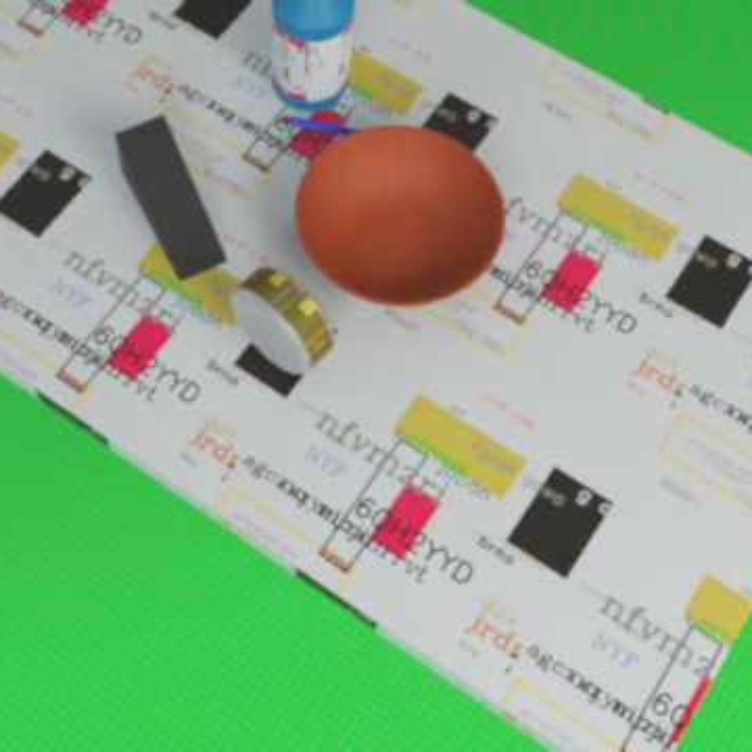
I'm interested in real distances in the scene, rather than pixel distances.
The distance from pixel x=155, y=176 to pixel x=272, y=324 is 18.2 centimetres.
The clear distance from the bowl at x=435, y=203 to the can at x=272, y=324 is 3.1 centimetres.
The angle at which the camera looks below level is 65°.
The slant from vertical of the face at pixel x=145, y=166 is 64°.
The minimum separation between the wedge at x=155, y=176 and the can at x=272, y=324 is 5.3 centimetres.
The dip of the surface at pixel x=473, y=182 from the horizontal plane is 59°.
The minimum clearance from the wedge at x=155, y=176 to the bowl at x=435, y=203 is 7.0 centimetres.
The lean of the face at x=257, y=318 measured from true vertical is 1°.
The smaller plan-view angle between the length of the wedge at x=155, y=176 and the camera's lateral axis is 62°.
